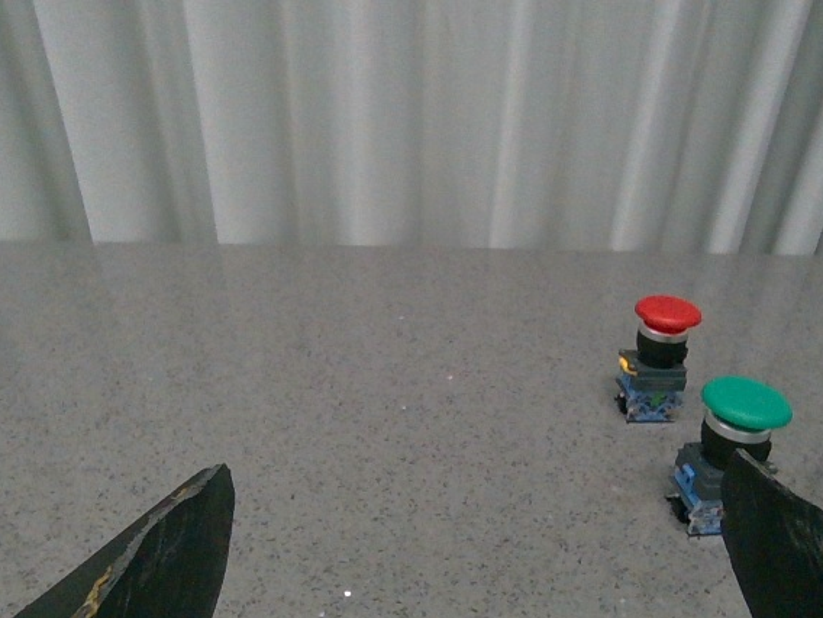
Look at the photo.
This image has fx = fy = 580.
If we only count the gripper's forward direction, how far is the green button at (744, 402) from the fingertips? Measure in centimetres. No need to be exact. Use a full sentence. The remaining forward travel before the fingers are even with the green button at (744, 402) is 14 cm.
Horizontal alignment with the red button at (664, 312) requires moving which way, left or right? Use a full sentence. The side of the gripper that the red button at (664, 312) is on is the right.
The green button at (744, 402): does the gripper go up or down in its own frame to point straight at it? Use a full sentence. For pointing at the green button at (744, 402), the required vertical shift in the end effector's frame is down.
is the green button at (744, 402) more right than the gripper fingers yes
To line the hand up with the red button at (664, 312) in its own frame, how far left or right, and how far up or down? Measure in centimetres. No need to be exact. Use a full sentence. The sideways and vertical offset from the gripper's axis to the red button at (664, 312) is 14 cm right and 8 cm down.
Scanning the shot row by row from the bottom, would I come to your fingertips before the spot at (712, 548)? No.
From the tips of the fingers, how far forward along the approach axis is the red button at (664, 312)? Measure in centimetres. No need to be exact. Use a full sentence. Along the tool axis, the red button at (664, 312) sits beyond the tool tip by 23 cm.
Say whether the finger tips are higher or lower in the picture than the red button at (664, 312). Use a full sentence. The finger tips are lower in the picture.
